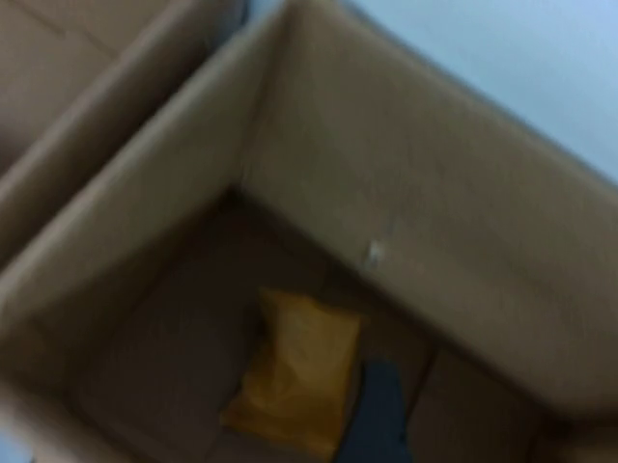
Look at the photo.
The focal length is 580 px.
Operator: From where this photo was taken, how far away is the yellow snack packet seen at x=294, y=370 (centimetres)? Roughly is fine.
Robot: Roughly 32 centimetres.
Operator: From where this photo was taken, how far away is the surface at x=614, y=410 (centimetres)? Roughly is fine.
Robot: Roughly 34 centimetres.
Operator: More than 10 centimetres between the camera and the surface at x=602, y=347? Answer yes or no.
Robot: Yes.
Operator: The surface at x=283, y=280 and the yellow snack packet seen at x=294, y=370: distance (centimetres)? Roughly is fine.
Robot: Roughly 7 centimetres.
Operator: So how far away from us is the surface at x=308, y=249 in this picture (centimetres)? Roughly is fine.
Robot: Roughly 39 centimetres.
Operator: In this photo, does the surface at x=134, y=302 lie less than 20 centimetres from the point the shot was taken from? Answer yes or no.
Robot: No.
